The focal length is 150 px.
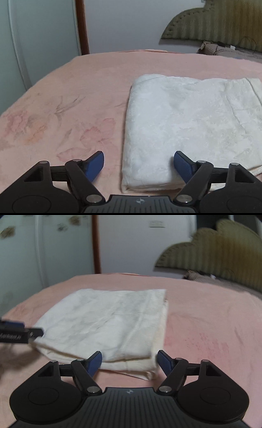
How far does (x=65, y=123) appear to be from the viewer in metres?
0.251

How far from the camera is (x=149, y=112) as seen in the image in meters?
0.206

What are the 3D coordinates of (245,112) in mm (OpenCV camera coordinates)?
(182, 5, 194)

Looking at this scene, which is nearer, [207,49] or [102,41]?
[207,49]

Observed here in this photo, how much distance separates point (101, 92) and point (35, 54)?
766 millimetres

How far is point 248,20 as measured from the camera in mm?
953

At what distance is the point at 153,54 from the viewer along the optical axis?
1.948 feet

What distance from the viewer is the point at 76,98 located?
328 millimetres

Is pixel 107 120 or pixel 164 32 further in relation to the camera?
pixel 164 32

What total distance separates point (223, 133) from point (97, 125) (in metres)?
0.188

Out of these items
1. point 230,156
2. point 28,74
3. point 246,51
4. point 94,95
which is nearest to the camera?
point 230,156

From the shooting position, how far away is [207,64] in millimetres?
518

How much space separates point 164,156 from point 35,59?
0.980m

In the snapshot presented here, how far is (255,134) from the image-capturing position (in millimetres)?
153

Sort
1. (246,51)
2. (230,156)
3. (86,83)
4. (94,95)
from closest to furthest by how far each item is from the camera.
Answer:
(230,156) → (94,95) → (86,83) → (246,51)

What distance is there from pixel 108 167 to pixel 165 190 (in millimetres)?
73

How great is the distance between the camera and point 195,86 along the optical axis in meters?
0.249

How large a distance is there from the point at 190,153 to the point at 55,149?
0.180 m

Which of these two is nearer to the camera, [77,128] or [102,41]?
[77,128]

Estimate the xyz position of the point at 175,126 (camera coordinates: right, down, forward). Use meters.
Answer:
(0.055, 0.025, 0.186)

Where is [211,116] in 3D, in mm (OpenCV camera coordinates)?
(113, 13, 196)

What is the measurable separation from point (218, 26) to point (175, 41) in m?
0.441

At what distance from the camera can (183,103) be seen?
219 mm
